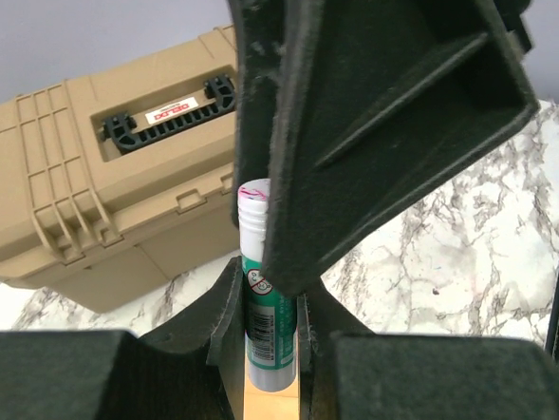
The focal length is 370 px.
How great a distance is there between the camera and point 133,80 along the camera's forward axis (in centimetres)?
44.4

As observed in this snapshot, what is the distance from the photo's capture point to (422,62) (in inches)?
3.65

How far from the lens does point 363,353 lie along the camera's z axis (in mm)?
32

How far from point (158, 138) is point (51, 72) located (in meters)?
0.299

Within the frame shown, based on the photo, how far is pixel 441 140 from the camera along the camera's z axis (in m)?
0.100

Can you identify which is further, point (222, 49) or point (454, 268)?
point (454, 268)

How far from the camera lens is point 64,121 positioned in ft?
1.356

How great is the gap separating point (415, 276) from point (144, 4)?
63.1 cm

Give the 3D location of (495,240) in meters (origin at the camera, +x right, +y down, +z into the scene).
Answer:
(0.314, 0.045, 0.525)

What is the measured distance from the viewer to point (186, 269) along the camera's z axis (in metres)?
0.522

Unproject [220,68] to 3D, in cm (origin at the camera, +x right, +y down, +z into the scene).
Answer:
(-6.9, -16.6, 44.3)

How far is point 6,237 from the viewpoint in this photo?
0.341 metres

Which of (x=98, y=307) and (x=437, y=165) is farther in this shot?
(x=98, y=307)

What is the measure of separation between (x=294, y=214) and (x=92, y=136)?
1.210ft

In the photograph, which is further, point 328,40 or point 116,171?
point 116,171

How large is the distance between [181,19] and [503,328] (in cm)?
76.3

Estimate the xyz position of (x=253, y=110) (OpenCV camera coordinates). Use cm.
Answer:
(-0.9, -3.6, 13.8)

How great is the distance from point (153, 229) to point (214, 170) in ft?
0.285

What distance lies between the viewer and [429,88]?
0.097 m

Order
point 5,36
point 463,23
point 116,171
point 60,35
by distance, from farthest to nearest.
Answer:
point 60,35
point 5,36
point 116,171
point 463,23

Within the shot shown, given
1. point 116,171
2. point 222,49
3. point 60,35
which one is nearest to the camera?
point 116,171

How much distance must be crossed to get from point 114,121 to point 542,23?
0.694 m

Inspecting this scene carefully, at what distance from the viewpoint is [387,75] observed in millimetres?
92
